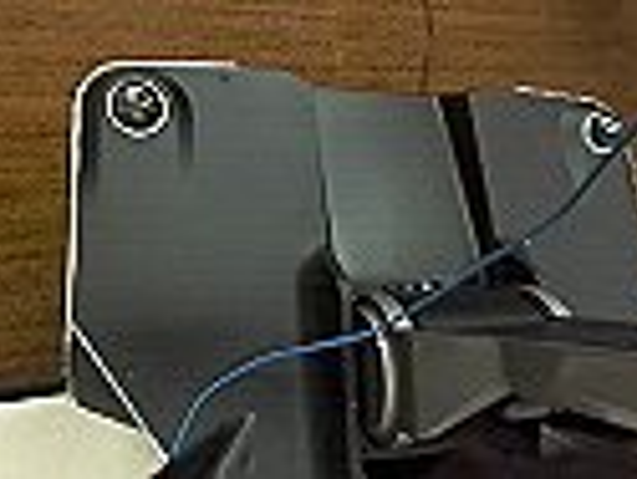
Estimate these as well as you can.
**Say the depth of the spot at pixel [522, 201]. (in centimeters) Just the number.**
53.0

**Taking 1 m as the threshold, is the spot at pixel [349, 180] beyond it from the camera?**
No

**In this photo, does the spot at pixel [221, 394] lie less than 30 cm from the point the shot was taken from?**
No

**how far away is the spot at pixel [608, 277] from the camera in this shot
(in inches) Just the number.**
21.5

